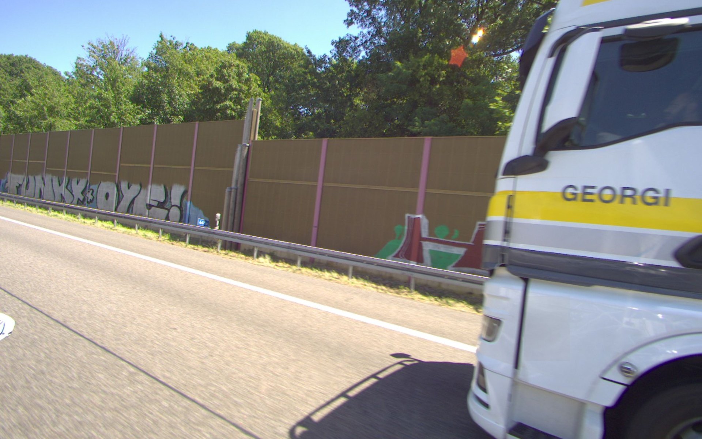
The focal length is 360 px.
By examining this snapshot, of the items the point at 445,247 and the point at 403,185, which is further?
the point at 403,185

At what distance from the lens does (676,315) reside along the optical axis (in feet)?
6.78

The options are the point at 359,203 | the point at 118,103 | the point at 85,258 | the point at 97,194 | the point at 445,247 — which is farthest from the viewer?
the point at 118,103

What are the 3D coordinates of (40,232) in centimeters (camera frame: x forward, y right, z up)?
(1281, -1107, -10)

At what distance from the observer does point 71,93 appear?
42344mm

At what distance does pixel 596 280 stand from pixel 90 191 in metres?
31.4

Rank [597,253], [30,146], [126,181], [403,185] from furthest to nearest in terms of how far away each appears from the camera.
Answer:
[30,146], [126,181], [403,185], [597,253]

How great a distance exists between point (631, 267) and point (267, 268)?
10.00 metres

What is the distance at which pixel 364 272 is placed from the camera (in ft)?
40.3

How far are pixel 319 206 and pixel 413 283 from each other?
5223 mm

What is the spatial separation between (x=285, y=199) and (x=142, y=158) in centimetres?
1374

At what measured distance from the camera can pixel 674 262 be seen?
2063mm

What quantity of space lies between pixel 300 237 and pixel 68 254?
7.02 meters

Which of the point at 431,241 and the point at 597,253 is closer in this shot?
the point at 597,253

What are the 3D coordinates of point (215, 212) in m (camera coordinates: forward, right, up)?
(18.75, -7.13, 0.87)

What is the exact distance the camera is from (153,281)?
22.8ft

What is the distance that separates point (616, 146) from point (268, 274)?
346 inches

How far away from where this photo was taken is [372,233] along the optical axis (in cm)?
1224

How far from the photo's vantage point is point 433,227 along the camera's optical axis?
11.1m

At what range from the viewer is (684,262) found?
80.1 inches

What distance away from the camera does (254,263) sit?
11575 mm

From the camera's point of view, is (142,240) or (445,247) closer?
(445,247)

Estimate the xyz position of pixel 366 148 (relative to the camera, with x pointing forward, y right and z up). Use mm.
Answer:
(12508, 473, 2703)
